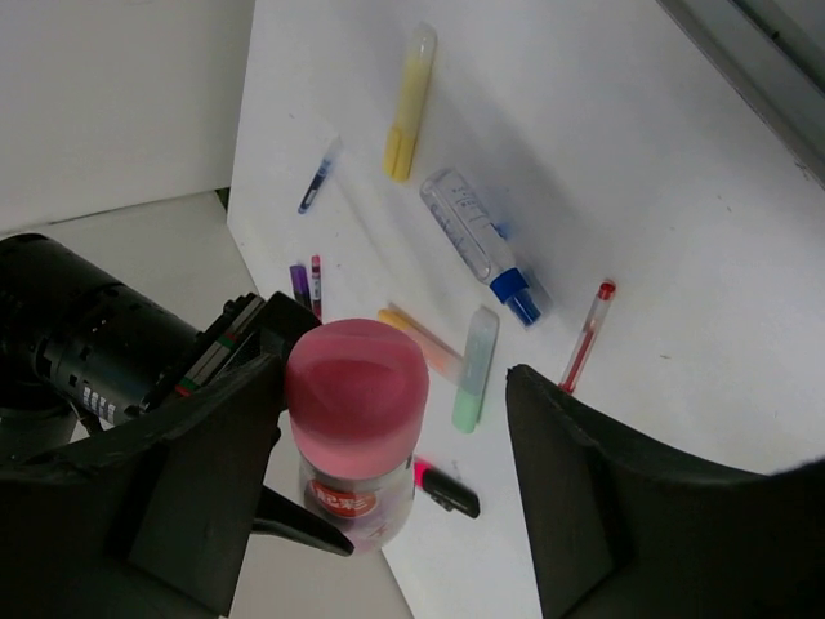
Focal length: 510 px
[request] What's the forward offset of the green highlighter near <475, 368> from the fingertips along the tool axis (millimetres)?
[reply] ~146 mm
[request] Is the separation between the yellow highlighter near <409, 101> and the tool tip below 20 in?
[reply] Yes
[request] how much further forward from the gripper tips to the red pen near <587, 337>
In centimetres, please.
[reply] ~11.3 cm
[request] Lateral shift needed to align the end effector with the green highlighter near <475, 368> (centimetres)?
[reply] 5.5 cm right
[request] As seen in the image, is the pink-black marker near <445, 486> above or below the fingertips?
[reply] Below
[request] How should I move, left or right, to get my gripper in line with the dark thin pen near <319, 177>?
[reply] Left
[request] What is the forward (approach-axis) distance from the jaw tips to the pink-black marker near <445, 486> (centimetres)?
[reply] ~10.8 cm
